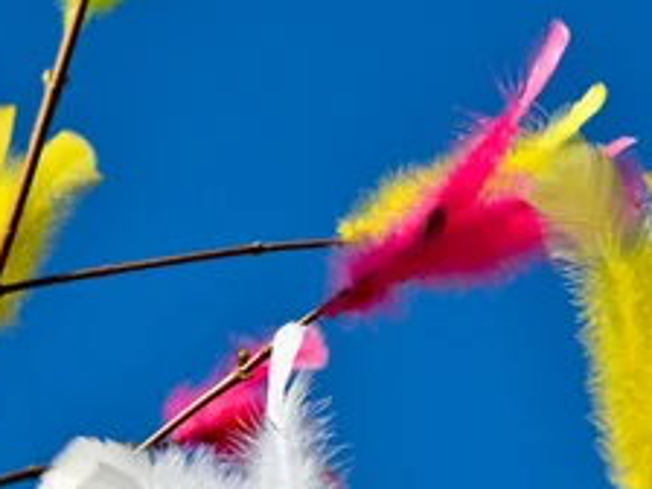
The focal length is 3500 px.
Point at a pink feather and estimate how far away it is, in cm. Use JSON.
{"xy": [458, 213], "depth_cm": 109.3}
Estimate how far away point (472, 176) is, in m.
1.09
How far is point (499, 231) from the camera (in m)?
1.09
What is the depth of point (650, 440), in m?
0.94
